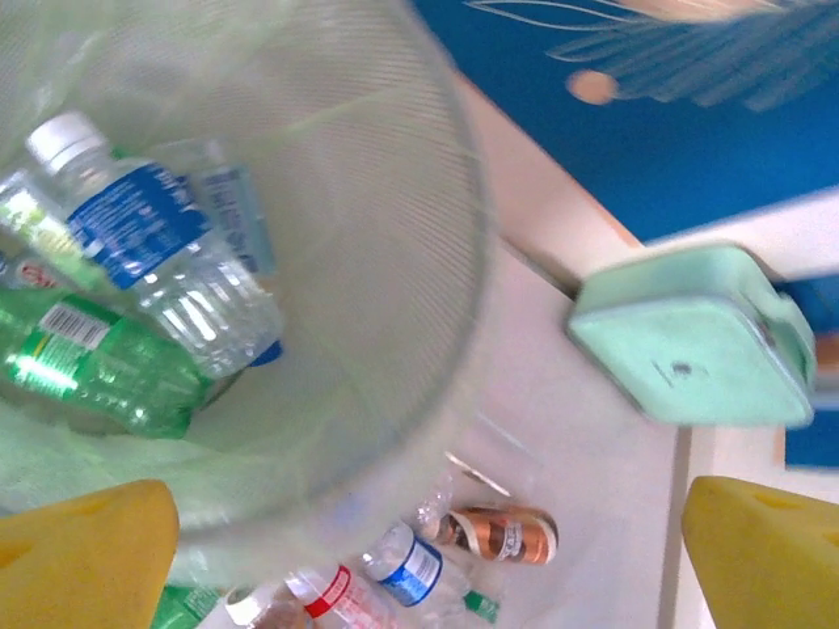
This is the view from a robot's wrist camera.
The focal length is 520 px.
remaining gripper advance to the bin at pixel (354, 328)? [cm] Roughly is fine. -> 21 centimetres
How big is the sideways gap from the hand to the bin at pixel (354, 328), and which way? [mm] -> 43 millimetres left
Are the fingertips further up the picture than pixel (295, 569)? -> yes
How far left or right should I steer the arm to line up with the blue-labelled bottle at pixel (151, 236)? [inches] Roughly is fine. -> 6 inches left
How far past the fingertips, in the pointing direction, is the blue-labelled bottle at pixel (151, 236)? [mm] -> 193 millimetres
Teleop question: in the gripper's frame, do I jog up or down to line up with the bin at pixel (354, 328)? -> down
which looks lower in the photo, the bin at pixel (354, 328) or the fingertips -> the fingertips
